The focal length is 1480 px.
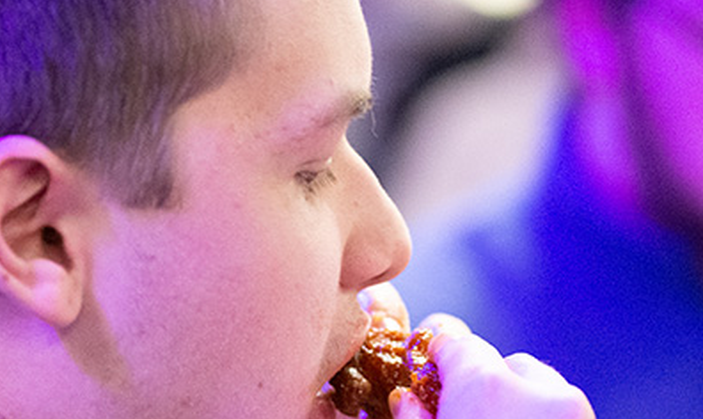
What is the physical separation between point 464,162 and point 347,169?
109 inches

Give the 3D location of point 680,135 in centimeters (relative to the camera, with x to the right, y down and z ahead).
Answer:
(49, -11, 221)

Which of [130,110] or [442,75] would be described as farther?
[442,75]

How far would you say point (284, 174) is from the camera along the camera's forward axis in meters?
1.18

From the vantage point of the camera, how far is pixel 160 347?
1.16 m

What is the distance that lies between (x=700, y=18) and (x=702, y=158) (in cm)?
20

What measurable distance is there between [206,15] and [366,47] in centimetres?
16

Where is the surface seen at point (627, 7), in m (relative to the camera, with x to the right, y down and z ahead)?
(0.42, -0.31, 2.28)

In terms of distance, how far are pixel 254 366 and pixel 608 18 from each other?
130cm

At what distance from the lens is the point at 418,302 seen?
7.21ft

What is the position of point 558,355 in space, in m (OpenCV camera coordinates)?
(0.31, 0.22, 2.21)

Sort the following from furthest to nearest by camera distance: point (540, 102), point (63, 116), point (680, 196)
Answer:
point (540, 102) > point (680, 196) > point (63, 116)

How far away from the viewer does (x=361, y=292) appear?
4.46ft

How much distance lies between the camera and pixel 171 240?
3.75ft

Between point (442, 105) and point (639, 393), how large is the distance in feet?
7.14

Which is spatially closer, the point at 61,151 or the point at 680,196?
the point at 61,151

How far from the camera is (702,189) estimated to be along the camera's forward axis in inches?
86.0

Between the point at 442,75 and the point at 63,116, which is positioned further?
the point at 442,75

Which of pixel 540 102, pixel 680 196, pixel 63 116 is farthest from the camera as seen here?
pixel 540 102

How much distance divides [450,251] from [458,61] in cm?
243

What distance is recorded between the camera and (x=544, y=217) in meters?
2.30

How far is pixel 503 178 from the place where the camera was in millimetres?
3837

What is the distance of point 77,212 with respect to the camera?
1138 mm
